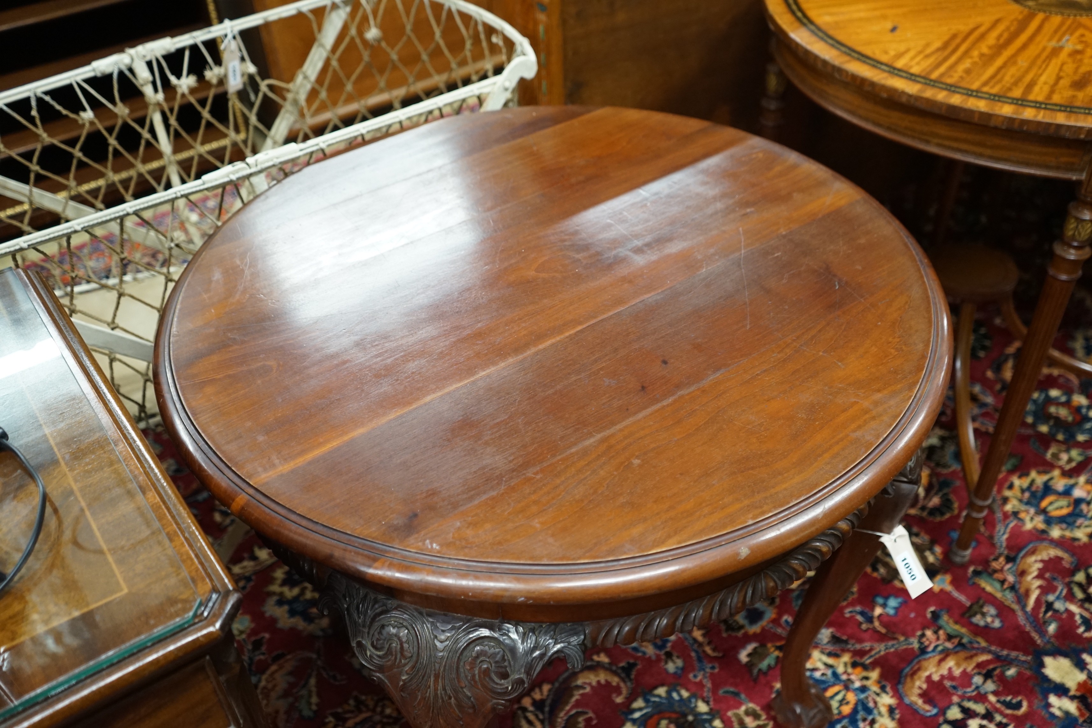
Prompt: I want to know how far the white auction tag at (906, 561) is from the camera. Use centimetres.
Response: 120.6

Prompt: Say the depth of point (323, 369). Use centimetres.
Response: 112.0

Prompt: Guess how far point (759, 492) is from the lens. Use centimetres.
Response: 99.9

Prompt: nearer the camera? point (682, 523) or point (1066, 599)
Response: point (682, 523)

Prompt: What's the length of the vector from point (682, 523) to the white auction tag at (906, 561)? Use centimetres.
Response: 34.5

